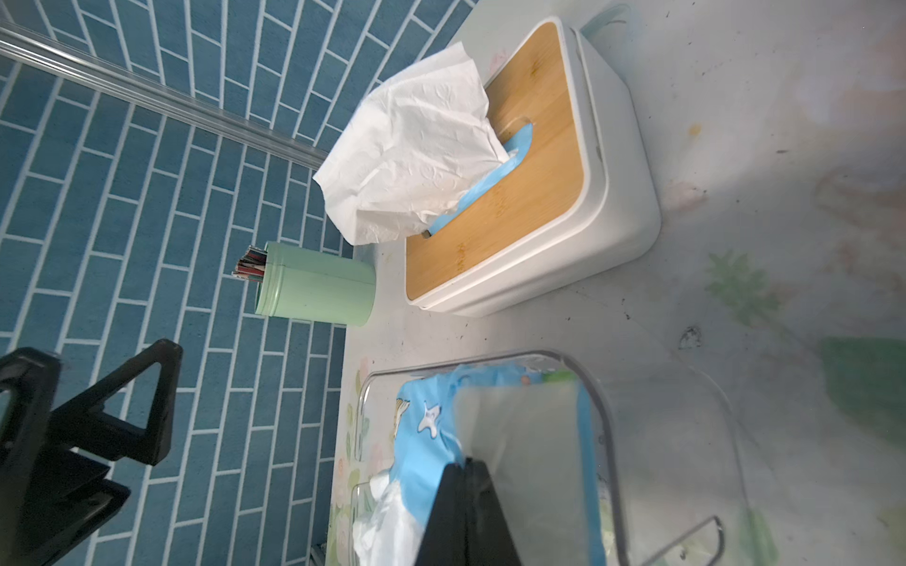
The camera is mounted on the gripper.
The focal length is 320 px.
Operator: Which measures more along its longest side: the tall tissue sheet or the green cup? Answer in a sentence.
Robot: The green cup wins.
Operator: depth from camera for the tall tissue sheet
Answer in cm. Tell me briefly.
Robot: Approximately 18.9 centimeters.
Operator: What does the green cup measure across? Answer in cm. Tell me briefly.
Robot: Probably around 9.8 centimeters.
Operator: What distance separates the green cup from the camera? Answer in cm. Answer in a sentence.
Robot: It's 46.5 centimeters away.
